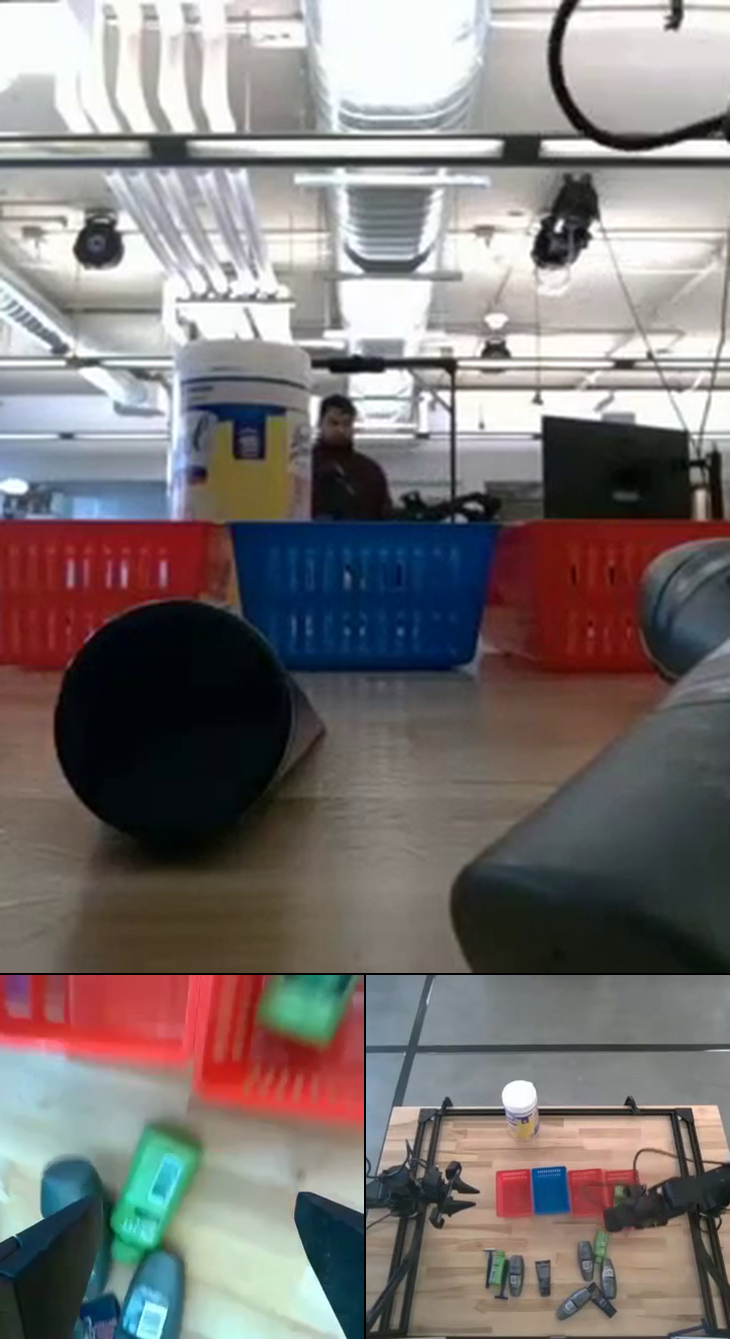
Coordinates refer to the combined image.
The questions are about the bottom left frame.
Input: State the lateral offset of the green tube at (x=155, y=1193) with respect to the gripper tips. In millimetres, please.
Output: I'd say 23 millimetres to the left.
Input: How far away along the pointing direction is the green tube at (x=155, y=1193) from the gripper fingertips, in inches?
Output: About 3.4 inches, forward only.
